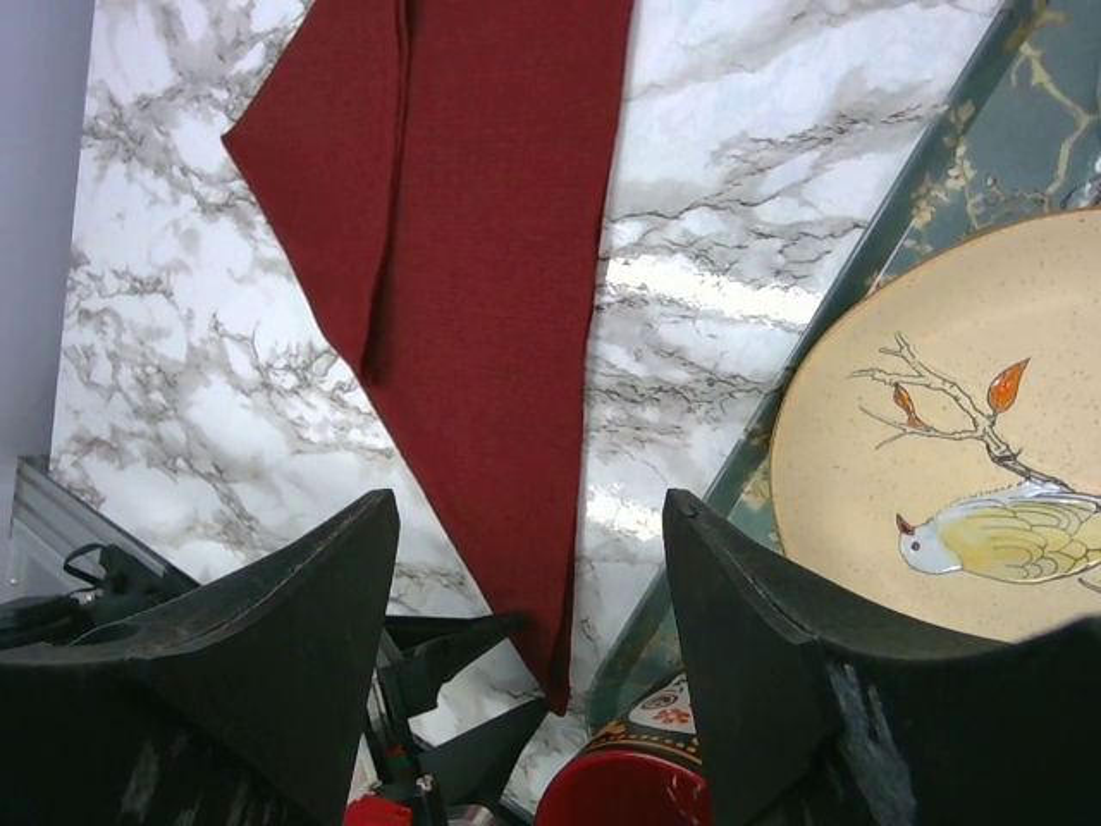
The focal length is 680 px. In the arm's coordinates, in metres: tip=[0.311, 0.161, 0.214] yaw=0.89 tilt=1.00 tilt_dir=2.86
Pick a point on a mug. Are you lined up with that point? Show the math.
Mug: at (644, 792)
Where the gripper would land if lowered vertically: (754, 462)
Error right in the image ≈ -0.038 m
Error up in the image ≈ -0.141 m
Image right, in the arm's axes = (cos(yaw), sin(yaw)) = (cos(0.89), sin(0.89)) = (0.629, 0.777)
Image up, in the arm's axes = (-sin(yaw), cos(yaw)) = (-0.777, 0.629)
Move = error right × image right + error up × image up = -0.038 × (0.629, 0.777) + (-0.141) × (-0.777, 0.629) = (0.086, -0.118) m
Target = tip + move = (0.311, 0.161) + (0.086, -0.118) = (0.397, 0.043) m
Length of the move = √(0.086² + (-0.118)²) = 0.146 m
Lined up (within 0.02 m)? 0.146 ≥ 0.02, so no
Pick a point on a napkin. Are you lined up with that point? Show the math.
Napkin: at (422, 147)
Where the gripper would land if lowered vertically: (754, 462)
Error right in the image ≈ -0.199 m
Error up in the image ≈ 0.193 m
Image right, in the arm's axes = (cos(yaw), sin(yaw)) = (cos(0.89), sin(0.89)) = (0.629, 0.777)
Image up, in the arm's axes = (-sin(yaw), cos(yaw)) = (-0.777, 0.629)
Move = error right × image right + error up × image up = -0.199 × (0.629, 0.777) + 0.193 × (-0.777, 0.629) = (-0.275, -0.033) m
Target = tip + move = (0.311, 0.161) + (-0.275, -0.033) = (0.036, 0.128) m
Length of the move = √((-0.275)² + (-0.033)²) = 0.277 m
Lined up (within 0.02 m)? 0.277 ≥ 0.02, so no
